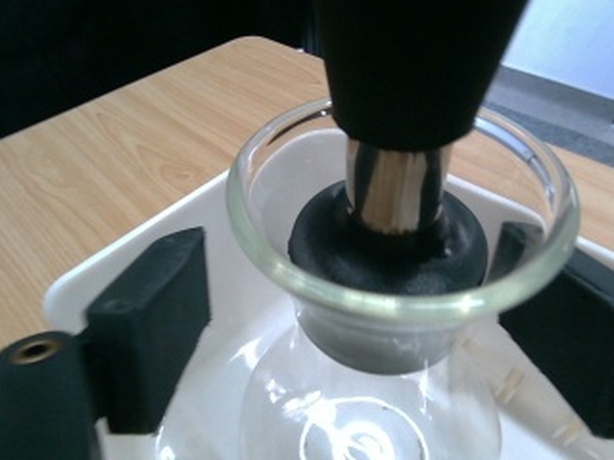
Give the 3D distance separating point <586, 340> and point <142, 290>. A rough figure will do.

0.07 metres.

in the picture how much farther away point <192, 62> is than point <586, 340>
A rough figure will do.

0.37 metres.

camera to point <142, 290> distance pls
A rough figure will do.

0.07 metres.

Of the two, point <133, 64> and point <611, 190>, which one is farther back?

Point <133, 64>.

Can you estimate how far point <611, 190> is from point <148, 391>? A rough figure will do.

0.31 metres.

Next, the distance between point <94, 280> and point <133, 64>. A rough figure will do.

1.17 metres.

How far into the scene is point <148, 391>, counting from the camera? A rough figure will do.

0.07 metres.

